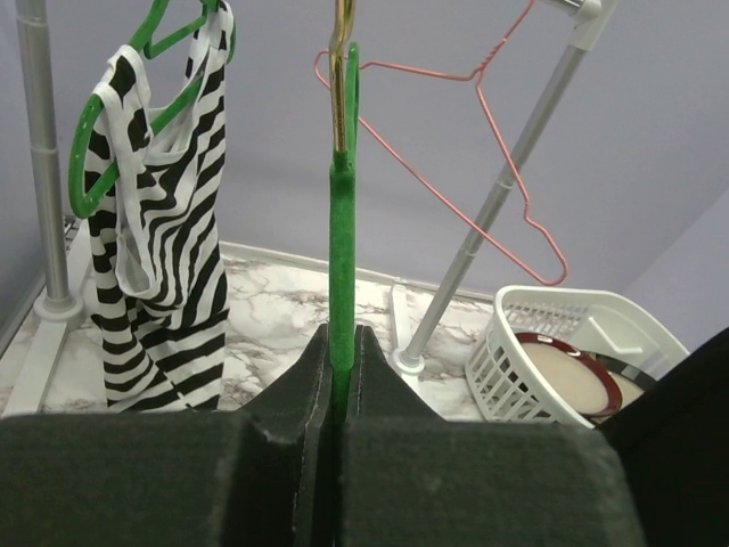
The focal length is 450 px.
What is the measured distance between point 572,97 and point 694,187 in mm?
370

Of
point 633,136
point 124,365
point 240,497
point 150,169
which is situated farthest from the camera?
point 633,136

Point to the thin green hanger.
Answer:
(340,218)

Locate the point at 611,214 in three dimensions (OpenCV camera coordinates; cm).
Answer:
(49.8, -13.1, 90.4)

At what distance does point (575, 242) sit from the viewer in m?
0.943

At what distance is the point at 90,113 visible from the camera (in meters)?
0.259

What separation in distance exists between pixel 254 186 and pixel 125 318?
39.5 centimetres

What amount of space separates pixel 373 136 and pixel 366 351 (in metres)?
0.667

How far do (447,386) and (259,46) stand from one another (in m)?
0.601

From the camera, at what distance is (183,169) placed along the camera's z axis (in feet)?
1.527

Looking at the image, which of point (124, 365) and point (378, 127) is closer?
point (124, 365)

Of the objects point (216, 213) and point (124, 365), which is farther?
point (216, 213)

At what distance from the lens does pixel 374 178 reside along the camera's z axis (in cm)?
79.0

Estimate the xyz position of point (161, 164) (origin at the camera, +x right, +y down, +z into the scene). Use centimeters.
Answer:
(-19.5, -10.8, 41.8)

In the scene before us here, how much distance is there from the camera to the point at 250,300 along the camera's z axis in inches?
29.19

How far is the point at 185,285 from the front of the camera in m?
0.506

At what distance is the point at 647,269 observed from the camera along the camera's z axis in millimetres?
1023

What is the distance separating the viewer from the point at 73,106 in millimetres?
648
